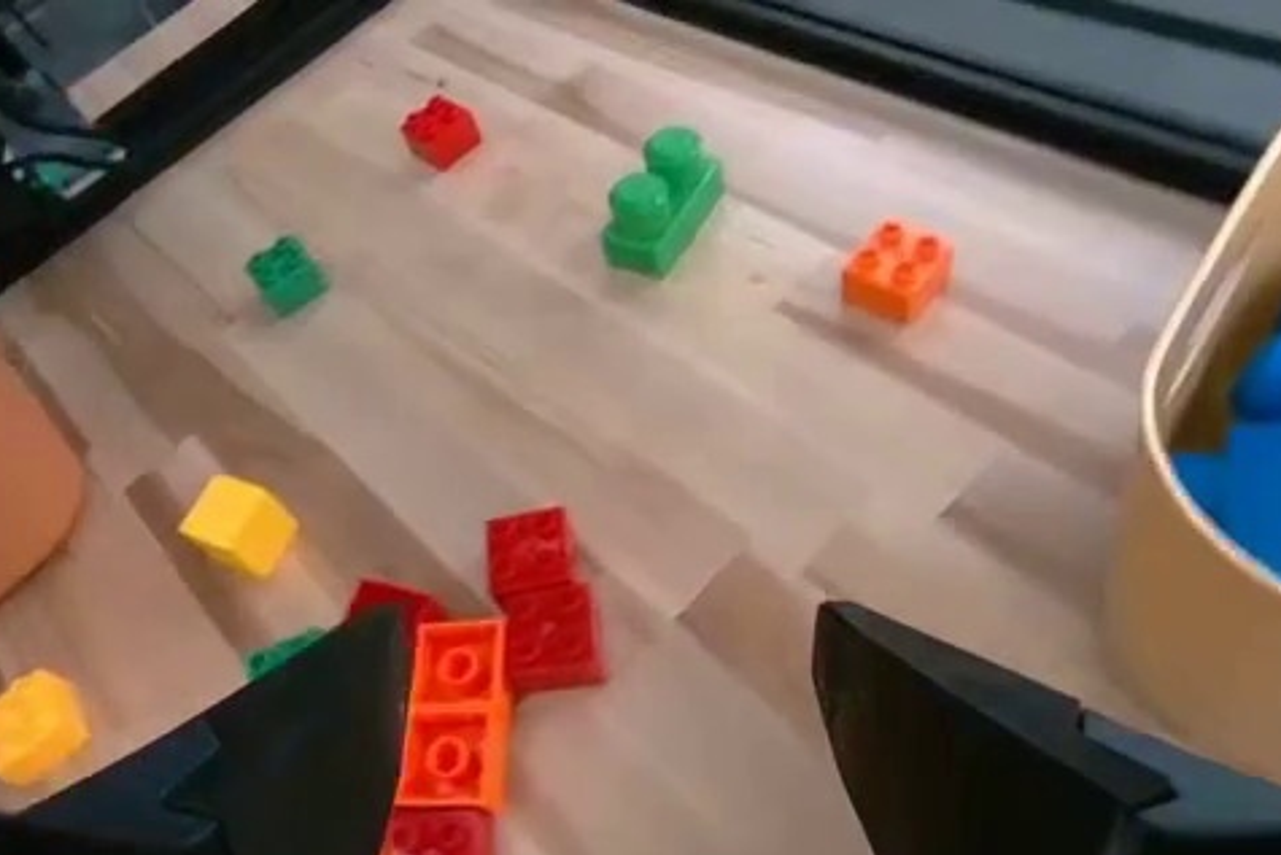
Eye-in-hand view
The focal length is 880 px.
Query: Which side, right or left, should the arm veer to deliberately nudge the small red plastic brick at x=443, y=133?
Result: left
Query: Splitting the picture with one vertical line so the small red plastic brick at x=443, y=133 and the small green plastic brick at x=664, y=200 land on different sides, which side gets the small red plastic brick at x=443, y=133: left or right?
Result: left
